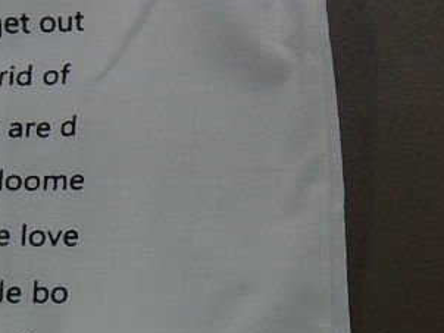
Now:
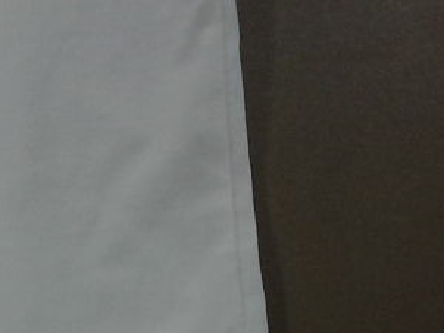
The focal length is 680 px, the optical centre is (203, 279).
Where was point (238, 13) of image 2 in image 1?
[342, 168]
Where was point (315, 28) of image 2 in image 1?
[413, 189]
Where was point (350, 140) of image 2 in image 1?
[443, 300]
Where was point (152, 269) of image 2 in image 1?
out of view
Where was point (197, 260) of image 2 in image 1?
out of view
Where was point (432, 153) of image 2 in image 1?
out of view
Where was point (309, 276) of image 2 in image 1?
out of view
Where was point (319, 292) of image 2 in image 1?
out of view
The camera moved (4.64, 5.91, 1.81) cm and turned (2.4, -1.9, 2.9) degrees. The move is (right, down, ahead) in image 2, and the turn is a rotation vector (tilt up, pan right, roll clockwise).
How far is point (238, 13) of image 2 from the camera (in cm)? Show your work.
Same point in image 1: (342, 168)
Lens distortion: small
Corrected for the turn = (342, 168) rotated by (-2.4, 1.9, -2.9) degrees = (360, 189)
Parallax in y = 189 − 13 = 176 px
Pixels from centre = 189 − 279 = -90 px
Depth = (focal length × move down − pixels from centre × move ahead) ÷ parallax = (680 × 5.91 − (-90) × 1.81) ÷ 176 = (4018.8 − (-162.9)) ÷ 176 = 4181.7 ÷ 176 = 23.8 cm
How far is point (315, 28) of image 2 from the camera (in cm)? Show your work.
Same point in image 1: (413, 189)
Lens distortion: small
Corrected for the turn = (413, 189) rotated by (-2.4, 1.9, -2.9) degrees = (433, 206)
Parallax in y = 206 − 28 = 178 px
Pixels from centre = 206 − 279 = -73 px
Depth = (focal length × move down − pixels from centre × move ahead) ÷ parallax = (680 × 5.91 − (-73) × 1.81) ÷ 178 = (4018.8 − (-132.13)) ÷ 178 = 4150.93 ÷ 178 = 23.3 cm
